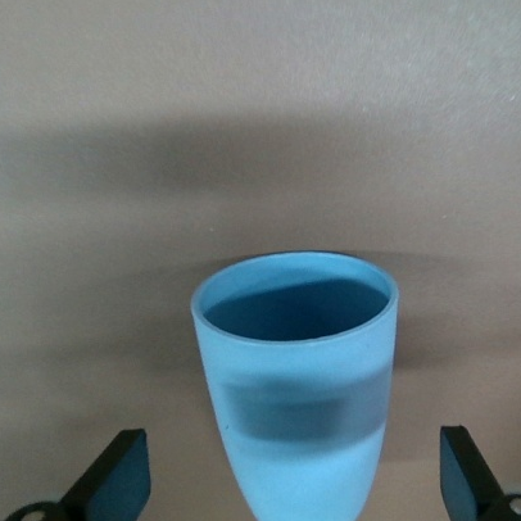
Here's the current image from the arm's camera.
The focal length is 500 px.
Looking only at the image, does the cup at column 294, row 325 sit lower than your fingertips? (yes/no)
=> No
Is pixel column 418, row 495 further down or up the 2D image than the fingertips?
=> Down
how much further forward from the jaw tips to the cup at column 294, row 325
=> 6.2 cm
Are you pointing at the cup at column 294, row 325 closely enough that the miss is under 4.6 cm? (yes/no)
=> Yes
